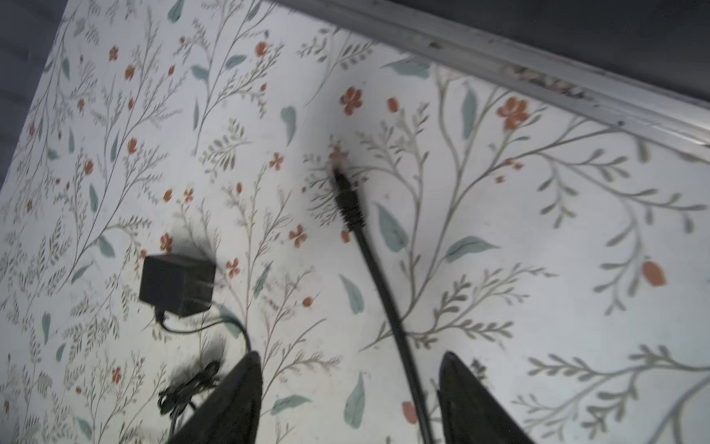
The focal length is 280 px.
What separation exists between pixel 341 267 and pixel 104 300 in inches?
10.12

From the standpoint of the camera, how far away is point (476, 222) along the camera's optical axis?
0.492 feet

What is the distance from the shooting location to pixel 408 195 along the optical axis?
0.538ft

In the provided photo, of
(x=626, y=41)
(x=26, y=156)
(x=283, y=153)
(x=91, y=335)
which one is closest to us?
(x=626, y=41)

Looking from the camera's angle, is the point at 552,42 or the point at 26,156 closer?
the point at 552,42

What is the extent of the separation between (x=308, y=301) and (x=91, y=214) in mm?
270

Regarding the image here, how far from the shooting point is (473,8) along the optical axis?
0.155 meters

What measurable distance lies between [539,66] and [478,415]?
0.513 ft

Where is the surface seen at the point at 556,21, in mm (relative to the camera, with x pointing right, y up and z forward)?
(104, 97, 140)

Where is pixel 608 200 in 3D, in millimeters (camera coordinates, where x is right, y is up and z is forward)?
(118, 10, 130)

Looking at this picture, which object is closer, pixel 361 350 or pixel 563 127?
pixel 563 127

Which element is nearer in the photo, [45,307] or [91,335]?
[91,335]

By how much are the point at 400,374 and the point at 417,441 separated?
3.3 centimetres

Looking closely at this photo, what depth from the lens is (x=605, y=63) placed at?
13.5 cm

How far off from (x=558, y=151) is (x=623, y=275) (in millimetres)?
60

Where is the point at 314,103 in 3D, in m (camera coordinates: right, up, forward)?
(-0.028, 0.078, 0.190)

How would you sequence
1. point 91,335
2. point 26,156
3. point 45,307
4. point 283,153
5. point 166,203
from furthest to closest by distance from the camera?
point 26,156
point 45,307
point 91,335
point 166,203
point 283,153

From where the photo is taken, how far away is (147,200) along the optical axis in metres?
0.251

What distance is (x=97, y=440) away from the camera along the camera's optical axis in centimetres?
26.2

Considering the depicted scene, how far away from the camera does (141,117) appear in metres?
0.260

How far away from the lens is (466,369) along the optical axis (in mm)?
84

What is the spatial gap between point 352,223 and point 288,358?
0.321ft

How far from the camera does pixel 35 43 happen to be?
1.137 ft
